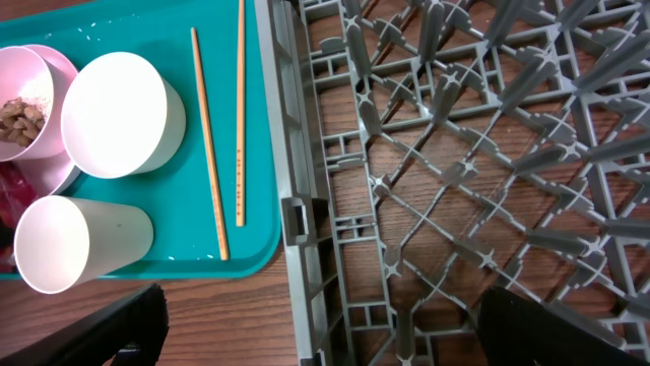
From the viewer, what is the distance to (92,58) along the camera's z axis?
0.379m

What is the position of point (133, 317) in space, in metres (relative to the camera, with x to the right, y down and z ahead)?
(-0.045, 0.033, 0.079)

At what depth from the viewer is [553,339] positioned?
2.59 inches

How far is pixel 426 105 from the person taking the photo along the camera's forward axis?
0.281 metres

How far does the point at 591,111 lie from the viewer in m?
0.254

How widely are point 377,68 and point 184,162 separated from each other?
211 millimetres

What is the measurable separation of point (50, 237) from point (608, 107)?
1.496 ft

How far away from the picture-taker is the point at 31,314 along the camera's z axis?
0.368 m

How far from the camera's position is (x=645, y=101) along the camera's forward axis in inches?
9.41

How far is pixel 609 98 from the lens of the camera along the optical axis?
0.789 feet

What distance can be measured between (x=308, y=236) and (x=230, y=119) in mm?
172

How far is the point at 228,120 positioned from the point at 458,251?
24.2cm

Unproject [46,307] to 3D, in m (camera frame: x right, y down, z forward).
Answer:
(-0.308, 0.141, 0.365)

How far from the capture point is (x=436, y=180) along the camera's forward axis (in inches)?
11.00

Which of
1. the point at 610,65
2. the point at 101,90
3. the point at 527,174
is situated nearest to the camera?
the point at 610,65

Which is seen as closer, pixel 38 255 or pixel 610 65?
pixel 610 65

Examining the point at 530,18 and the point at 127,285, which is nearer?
the point at 530,18

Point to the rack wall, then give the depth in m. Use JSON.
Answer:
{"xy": [289, 204], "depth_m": 0.206}
